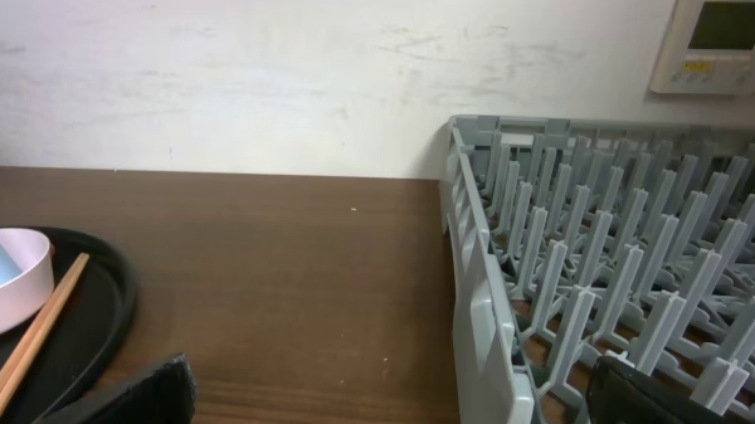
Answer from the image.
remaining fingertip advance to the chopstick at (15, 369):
14.1 cm
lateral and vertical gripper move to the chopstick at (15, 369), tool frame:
left: 25.8 cm and down: 13.7 cm
